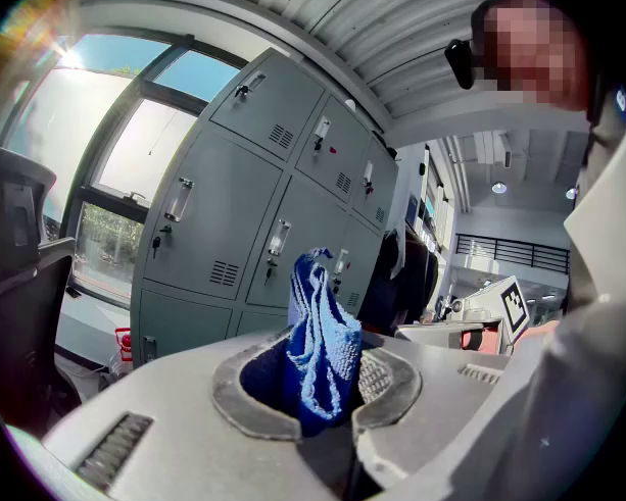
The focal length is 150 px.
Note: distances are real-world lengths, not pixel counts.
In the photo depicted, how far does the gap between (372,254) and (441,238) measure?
197.09 inches

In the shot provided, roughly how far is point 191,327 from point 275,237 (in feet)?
1.188

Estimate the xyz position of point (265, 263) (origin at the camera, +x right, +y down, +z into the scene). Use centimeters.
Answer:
(-14.3, 4.0, 44.8)

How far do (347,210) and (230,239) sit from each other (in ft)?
1.477

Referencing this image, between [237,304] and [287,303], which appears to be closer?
[237,304]

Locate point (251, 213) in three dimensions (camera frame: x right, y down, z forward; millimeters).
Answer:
(-170, -103, 406)

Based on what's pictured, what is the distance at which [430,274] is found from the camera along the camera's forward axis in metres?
1.434

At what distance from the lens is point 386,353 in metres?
0.065

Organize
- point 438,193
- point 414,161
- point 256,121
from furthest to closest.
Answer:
point 438,193, point 414,161, point 256,121

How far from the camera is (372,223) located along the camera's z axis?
28.43 inches

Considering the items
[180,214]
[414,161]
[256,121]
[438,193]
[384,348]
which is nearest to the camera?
[384,348]

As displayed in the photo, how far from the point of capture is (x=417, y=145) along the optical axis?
1909 mm

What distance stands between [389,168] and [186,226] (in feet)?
3.139

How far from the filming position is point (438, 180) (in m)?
3.687

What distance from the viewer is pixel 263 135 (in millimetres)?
385

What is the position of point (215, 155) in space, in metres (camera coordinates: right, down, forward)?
(-0.252, -0.250, 0.326)

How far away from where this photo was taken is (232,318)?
40.7 cm

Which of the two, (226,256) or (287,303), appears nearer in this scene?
(226,256)

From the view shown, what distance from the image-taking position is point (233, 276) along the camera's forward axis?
0.399 metres

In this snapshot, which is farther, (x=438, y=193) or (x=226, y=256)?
(x=438, y=193)

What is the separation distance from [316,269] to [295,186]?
417 mm

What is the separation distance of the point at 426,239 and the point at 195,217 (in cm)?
421.4

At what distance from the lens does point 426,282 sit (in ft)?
4.530
